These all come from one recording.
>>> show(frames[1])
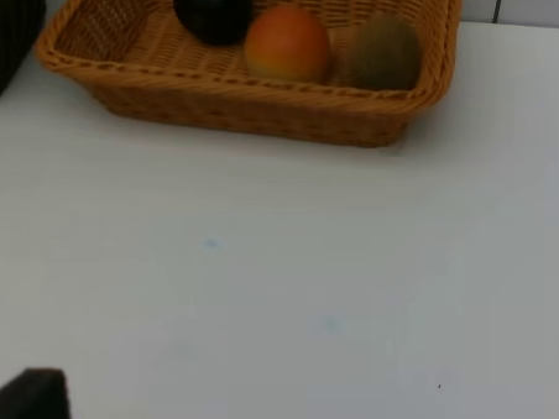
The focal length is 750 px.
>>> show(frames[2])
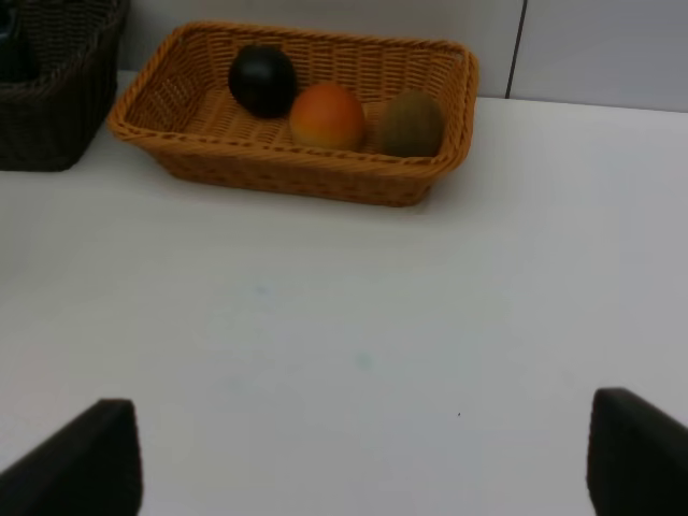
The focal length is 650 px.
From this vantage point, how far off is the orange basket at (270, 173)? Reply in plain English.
I'd estimate 53.6 cm.
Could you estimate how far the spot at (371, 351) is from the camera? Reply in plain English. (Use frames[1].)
It's roughly 43.3 cm from the lens.
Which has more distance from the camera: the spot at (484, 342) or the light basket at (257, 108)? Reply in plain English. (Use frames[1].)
The light basket at (257, 108) is more distant.
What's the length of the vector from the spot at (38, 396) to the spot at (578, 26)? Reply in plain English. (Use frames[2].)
It's about 53.8 cm.
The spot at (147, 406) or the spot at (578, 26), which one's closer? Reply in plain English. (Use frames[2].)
The spot at (147, 406).
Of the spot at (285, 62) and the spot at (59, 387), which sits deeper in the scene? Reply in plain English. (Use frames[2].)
It would be the spot at (285, 62).
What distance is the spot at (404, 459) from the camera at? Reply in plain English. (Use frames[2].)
The camera is 39.8 cm from the spot at (404, 459).
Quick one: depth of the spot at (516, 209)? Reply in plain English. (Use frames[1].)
Roughly 50.4 cm.
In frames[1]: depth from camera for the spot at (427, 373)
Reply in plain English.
42.1 cm from the camera.
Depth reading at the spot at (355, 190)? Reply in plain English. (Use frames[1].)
Its depth is about 52.1 cm.
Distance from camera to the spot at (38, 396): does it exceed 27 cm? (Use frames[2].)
Yes.
